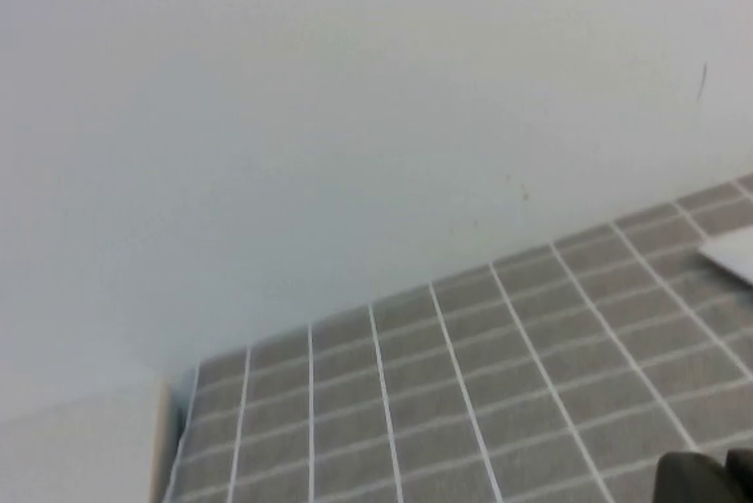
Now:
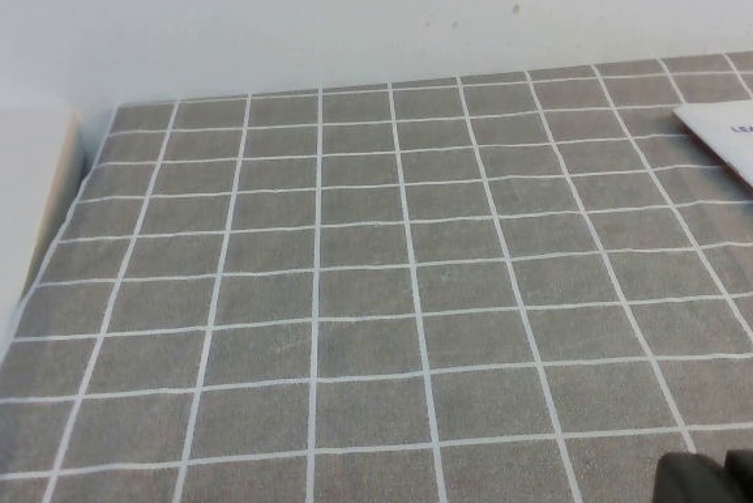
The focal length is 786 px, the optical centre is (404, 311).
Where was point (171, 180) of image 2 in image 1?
[255, 423]
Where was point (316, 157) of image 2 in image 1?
[378, 369]
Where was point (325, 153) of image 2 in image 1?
[386, 363]
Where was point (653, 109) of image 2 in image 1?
[678, 251]
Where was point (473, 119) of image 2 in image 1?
[512, 299]
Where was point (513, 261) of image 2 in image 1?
[578, 431]
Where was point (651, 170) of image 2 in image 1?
[689, 310]
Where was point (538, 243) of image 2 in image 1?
[597, 407]
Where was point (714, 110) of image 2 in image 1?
[736, 238]
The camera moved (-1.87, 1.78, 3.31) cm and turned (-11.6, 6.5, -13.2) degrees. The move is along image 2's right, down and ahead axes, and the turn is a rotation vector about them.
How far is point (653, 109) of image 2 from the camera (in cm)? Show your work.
In image 1: (678, 251)
Lens distortion: small
Corrected for the turn = (678, 251) rotated by (11.6, -6.5, 13.2) degrees = (613, 147)
Parallax in x = 613 - 653 = -40 px
Pixels from centre = 613 - 404 = 209 px
Depth = (focal length * move right - pixels from centre * move ahead) / parallax = (786 * (-1.87) - 209 * 3.31) / (-40) = (-1469.82 - 691.79) / (-40) = -2161.61 / (-40) = 54.0 cm
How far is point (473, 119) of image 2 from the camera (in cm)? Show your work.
In image 1: (512, 299)
Lens distortion: small
Corrected for the turn = (512, 299) rotated by (11.6, -6.5, 13.2) degrees = (442, 155)
Parallax in y = 155 - 119 = 36 px
Pixels from centre = 155 - 311 = -156 px
Depth = (focal length * move down - pixels from centre * move ahead) / parallax = (786 * 1.78 - (-156) * 3.31) / 36 = (1399.08 - (-516.36)) / 36 = 1915.44 / 36 = 53.2 cm
